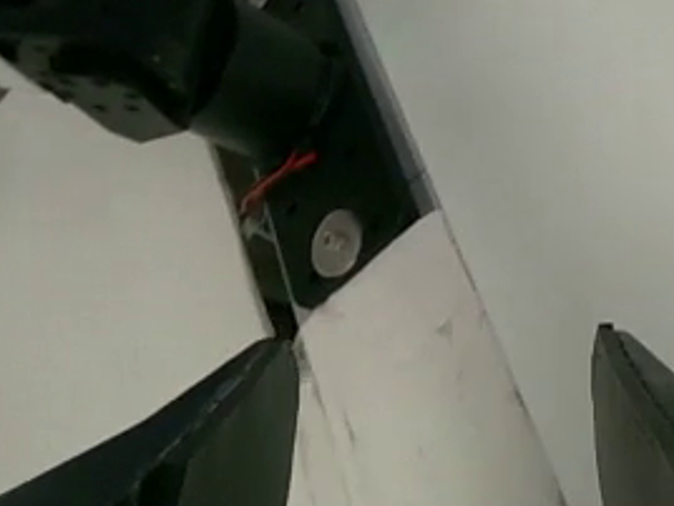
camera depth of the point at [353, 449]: 391 millimeters
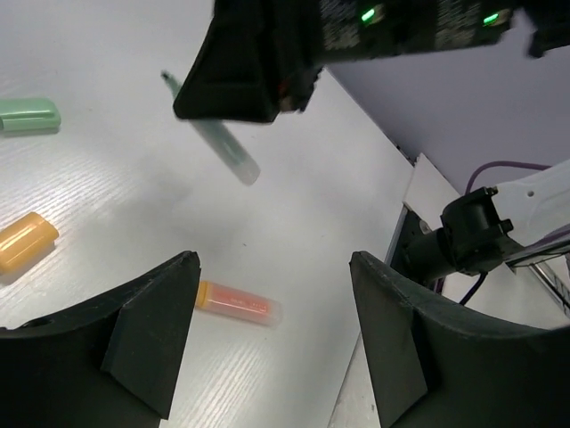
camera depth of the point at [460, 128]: 658 millimeters
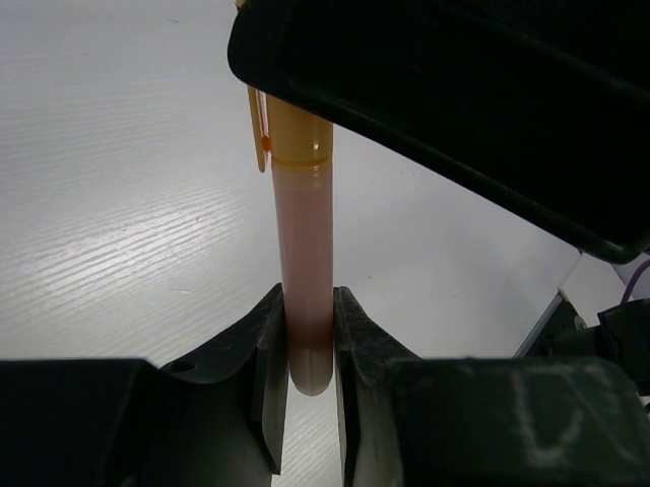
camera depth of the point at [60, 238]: 243 millimeters
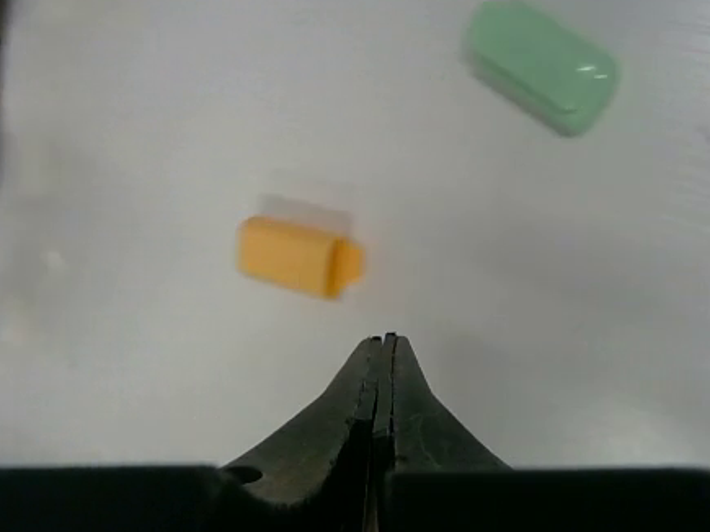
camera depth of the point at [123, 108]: 280 millimeters
